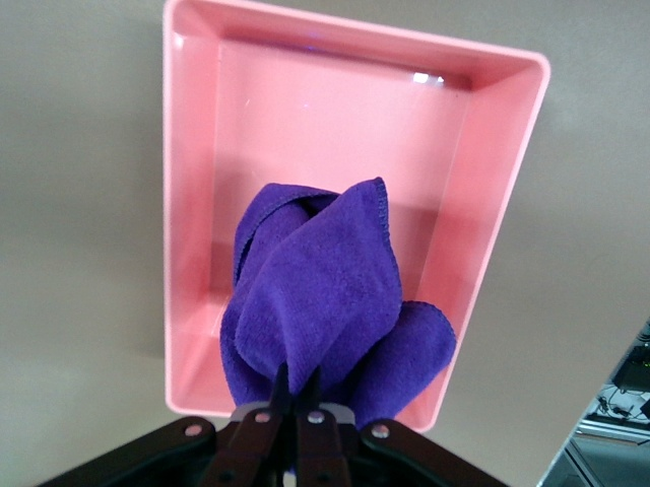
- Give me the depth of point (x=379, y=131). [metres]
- 0.355 metres
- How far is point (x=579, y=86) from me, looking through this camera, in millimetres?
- 349 millimetres
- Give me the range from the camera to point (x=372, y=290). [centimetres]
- 19.0 centimetres
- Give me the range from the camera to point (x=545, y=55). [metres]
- 0.339 metres
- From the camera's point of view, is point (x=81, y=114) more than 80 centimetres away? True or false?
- false
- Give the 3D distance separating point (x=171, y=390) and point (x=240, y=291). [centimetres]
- 17.8 centimetres
